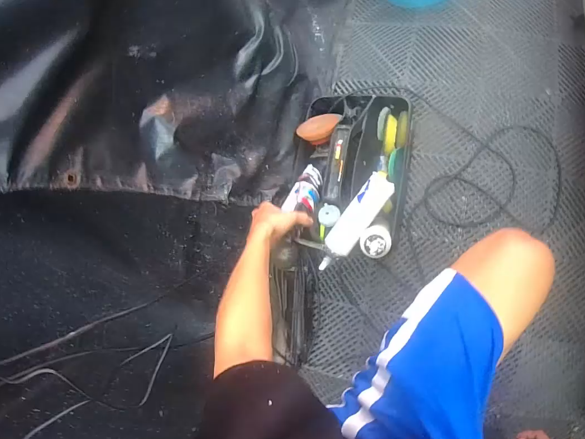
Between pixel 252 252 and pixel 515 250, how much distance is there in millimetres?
372

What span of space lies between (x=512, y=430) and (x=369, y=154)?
0.761m

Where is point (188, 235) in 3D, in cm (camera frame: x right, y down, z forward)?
(-19.1, 2.6, 59.9)

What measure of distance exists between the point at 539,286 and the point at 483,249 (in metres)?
0.089

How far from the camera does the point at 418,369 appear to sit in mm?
359

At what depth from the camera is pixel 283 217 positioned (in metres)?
0.619

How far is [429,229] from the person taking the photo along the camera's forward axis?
2.438 ft

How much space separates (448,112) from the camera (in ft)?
2.450

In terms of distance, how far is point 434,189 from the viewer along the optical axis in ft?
2.439

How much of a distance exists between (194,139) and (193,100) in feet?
0.210

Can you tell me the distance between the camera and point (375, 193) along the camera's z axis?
66.5 centimetres

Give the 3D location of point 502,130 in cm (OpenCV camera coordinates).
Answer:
(47.7, -22.1, 67.7)

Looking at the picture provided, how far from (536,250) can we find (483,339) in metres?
0.136

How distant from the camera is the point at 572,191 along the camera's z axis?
1.922 feet

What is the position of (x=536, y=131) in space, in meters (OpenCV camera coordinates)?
(0.551, -0.224, 0.639)

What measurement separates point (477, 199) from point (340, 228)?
326 millimetres

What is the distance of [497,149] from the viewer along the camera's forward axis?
0.680 metres

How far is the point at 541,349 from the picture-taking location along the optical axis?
0.585 m
